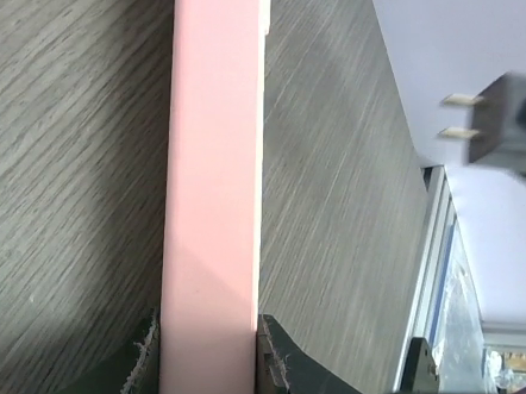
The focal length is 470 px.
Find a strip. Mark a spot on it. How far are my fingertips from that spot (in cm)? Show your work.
Where the fingertips would meet: pixel (210, 321), depth ~ 14.9 cm
Strip: pixel (213, 214), depth ~ 12.9 cm
Forward = object depth - fingertip depth = 12.9 - 14.9 = -2.0 cm
Right of the fingertips ~ 0.1 cm
Down from the fingertips ~ -3.2 cm
Straight-line distance = sqrt(forward**2 + right**2 + down**2) = sqrt((-2.0)**2 + 0.1**2 + (-3.2)**2) = 3.8 cm
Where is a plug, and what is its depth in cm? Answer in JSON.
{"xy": [520, 123], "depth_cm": 16.0}
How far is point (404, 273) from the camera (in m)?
0.384
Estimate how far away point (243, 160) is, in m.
0.130
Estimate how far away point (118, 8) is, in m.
0.150
